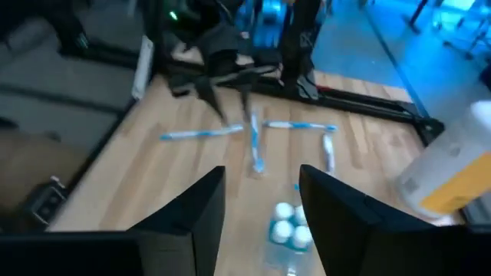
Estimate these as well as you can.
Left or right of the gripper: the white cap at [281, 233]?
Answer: right
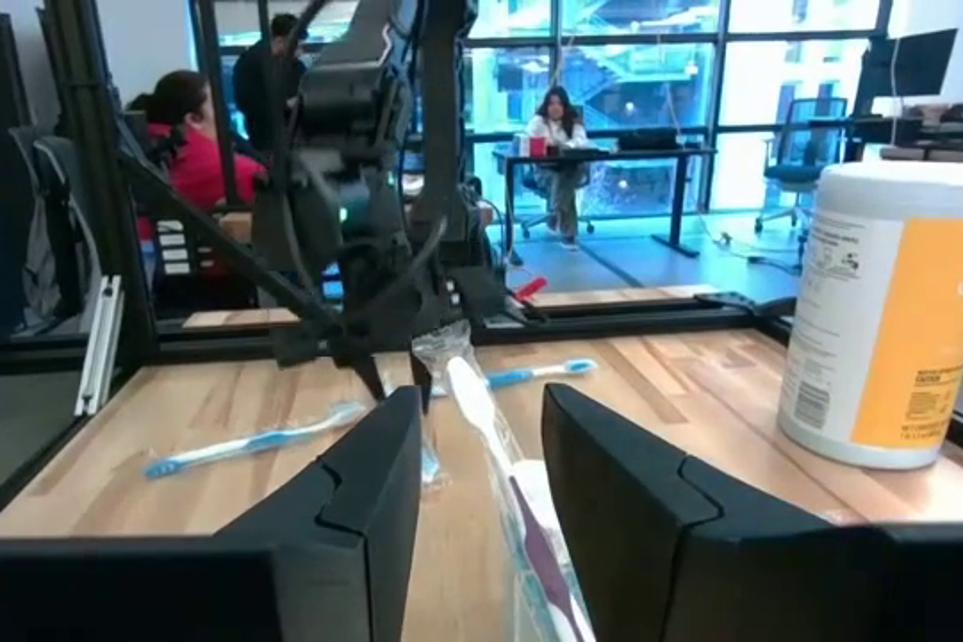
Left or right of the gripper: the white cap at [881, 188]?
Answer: right
